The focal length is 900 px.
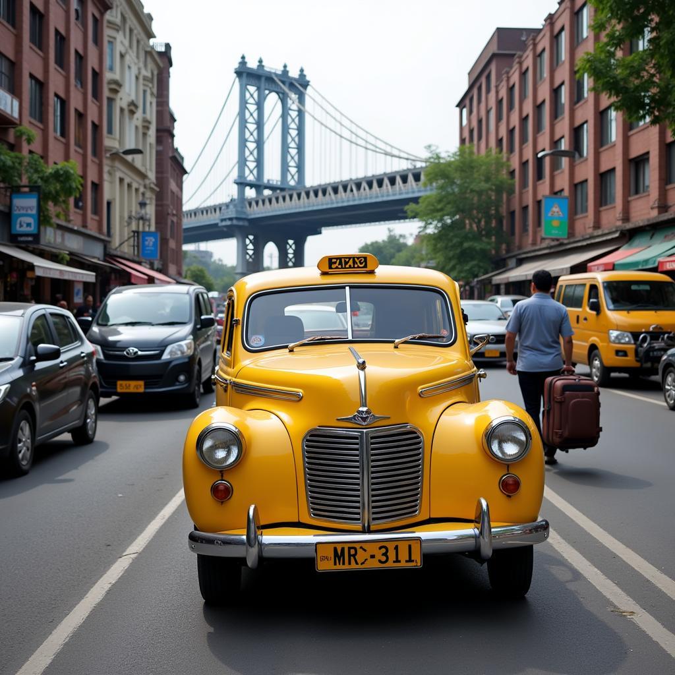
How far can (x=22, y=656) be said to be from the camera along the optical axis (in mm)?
3838

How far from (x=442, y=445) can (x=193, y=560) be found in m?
1.84

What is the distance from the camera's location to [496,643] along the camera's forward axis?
397cm

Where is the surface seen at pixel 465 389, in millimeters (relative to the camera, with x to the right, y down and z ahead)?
(733, 296, 5125)

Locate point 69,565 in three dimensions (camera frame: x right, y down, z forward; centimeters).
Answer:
(-158, 135, 530)

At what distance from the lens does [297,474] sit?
4320 mm

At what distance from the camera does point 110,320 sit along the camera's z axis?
1425cm

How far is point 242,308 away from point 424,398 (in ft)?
5.32

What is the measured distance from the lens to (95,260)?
3678 cm

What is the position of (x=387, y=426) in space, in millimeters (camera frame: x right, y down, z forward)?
(241, 432, 4340)

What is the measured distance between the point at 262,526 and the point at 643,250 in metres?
28.4

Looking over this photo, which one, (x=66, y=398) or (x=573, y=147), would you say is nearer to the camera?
(x=66, y=398)

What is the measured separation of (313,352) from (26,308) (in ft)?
16.1

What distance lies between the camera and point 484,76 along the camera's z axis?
6600cm

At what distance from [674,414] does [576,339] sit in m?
5.59

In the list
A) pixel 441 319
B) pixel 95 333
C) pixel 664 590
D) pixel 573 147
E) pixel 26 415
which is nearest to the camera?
pixel 664 590

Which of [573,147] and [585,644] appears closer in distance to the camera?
[585,644]

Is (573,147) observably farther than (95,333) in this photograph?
Yes

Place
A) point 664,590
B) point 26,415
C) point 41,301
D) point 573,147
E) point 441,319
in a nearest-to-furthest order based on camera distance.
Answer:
point 664,590, point 441,319, point 26,415, point 41,301, point 573,147

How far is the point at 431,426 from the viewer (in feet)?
14.7

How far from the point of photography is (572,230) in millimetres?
42844

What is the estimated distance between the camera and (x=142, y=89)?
5678cm

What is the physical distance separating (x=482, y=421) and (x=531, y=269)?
139 ft
